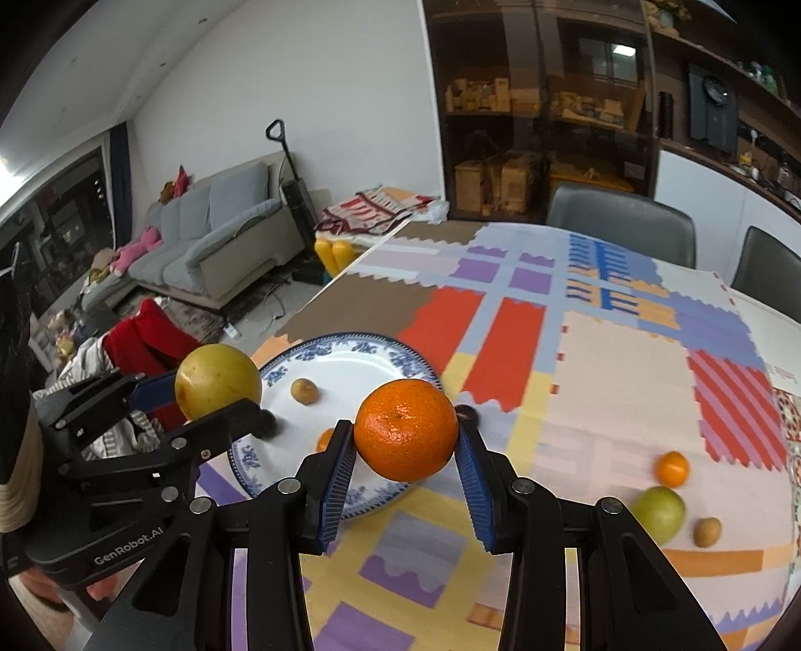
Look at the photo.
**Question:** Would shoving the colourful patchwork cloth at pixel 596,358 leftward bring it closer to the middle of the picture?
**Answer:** Yes.

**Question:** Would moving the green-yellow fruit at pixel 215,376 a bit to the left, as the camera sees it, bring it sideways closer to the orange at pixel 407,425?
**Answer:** No.

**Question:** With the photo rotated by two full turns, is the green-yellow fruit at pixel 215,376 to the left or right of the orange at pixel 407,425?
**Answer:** Left.

